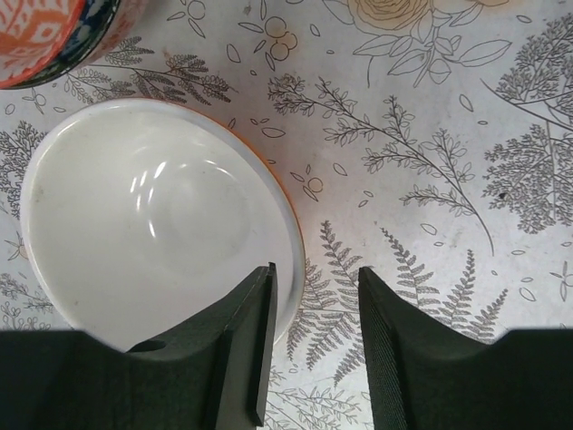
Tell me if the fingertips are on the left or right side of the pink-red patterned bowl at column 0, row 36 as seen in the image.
Right.
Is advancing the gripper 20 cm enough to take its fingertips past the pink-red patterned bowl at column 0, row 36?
Yes.
